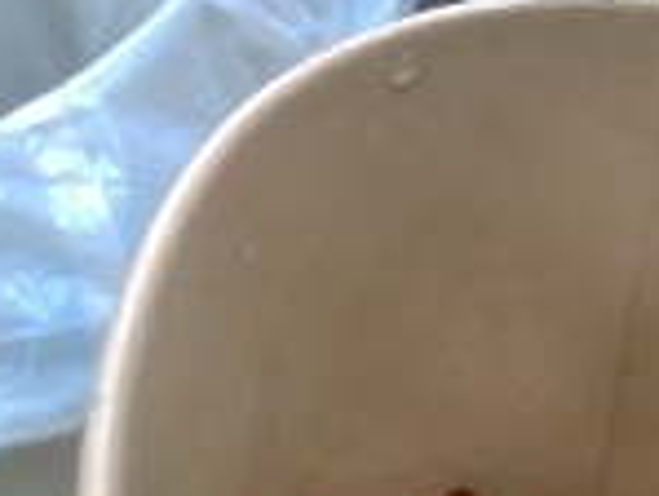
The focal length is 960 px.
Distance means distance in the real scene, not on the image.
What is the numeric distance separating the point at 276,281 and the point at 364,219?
0.51 inches

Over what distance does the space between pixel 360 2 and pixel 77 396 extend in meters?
0.140

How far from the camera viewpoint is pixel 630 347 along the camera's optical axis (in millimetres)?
134

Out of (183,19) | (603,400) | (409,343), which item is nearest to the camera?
(409,343)

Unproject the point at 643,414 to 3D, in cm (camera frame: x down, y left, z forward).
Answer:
(2.6, -4.9, 14.4)

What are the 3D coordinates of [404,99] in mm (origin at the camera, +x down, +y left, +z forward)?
(-14, -8, 95)

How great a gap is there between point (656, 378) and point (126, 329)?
89 millimetres

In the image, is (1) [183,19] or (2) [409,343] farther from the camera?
(1) [183,19]

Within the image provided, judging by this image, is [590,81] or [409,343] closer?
[590,81]

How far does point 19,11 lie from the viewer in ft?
1.267

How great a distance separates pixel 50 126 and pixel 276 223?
0.449 feet

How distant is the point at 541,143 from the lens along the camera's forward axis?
104 millimetres

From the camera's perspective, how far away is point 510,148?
0.340ft

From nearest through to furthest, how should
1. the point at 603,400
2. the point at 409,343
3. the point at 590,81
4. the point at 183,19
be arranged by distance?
the point at 590,81 < the point at 409,343 < the point at 603,400 < the point at 183,19

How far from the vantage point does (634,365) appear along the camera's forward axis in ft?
0.447

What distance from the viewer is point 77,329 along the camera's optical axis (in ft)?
0.716

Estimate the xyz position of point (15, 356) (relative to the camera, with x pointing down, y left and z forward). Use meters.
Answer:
(0.024, 0.065, 0.216)

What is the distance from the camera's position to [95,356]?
0.222 meters

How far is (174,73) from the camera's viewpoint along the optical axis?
236mm

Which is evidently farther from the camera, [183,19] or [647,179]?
[183,19]

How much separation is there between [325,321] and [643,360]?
0.186ft

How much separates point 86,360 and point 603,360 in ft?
0.413

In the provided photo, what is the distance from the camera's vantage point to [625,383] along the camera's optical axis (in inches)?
5.54
